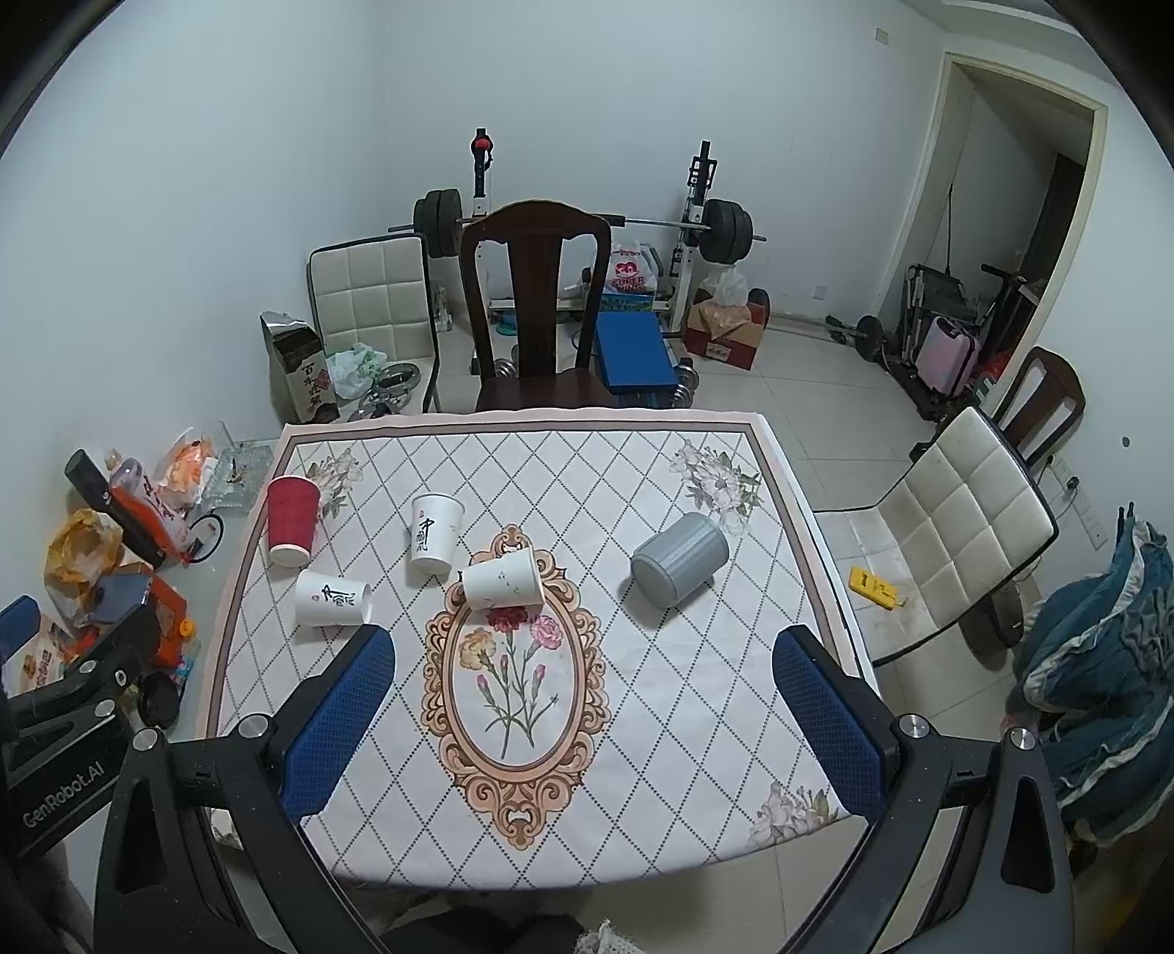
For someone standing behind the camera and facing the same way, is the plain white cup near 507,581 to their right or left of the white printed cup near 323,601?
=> right
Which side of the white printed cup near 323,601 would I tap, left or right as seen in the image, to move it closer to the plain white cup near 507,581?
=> left
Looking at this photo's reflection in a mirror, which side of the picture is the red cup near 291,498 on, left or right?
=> right
